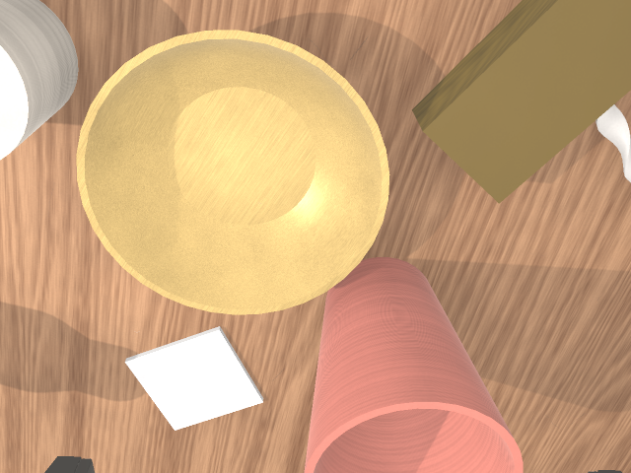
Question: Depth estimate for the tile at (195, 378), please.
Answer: Close to 328 millimetres.

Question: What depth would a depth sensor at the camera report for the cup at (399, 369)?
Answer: The cup at (399, 369) sits about 212 millimetres away.

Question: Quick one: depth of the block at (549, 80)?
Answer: It's roughly 227 millimetres from the lens.

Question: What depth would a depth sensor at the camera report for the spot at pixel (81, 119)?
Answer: The camera is 260 millimetres from the spot at pixel (81, 119).

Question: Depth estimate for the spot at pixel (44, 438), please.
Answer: Around 351 millimetres.

